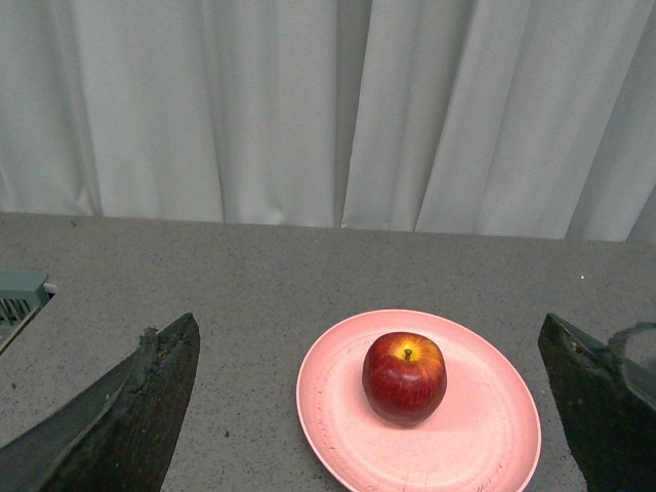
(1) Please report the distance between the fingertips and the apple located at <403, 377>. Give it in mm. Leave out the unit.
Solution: 267
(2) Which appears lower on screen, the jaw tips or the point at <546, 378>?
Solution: the point at <546, 378>
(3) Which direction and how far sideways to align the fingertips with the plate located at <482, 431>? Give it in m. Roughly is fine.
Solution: right by 0.14
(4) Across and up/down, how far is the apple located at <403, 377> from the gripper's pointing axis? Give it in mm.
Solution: right by 55, down by 199
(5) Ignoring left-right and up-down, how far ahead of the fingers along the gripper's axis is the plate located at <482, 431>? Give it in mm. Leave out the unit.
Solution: 168
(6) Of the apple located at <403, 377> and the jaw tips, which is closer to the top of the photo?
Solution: the jaw tips
